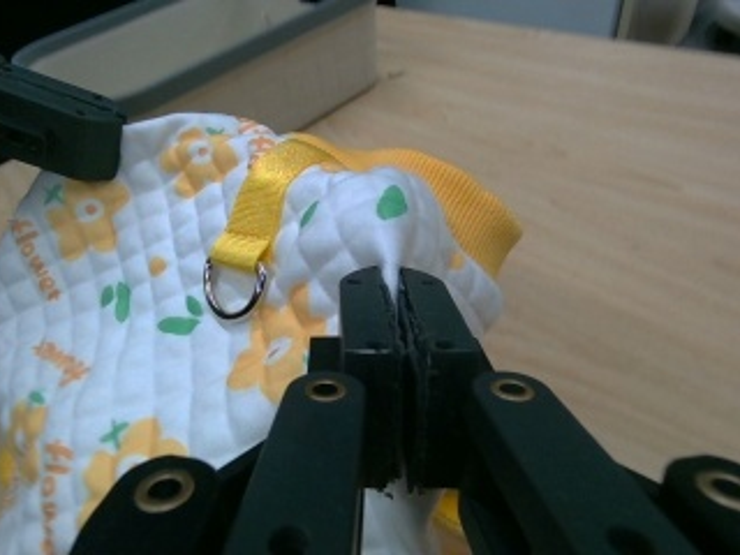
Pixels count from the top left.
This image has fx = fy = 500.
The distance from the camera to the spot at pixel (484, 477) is 2.7in.
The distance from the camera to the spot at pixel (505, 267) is 11.0in.
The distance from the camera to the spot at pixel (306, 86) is 15.5in.
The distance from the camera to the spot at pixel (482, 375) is 2.9in.
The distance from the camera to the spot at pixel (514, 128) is 14.9in.
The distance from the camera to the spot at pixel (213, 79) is 13.0in.
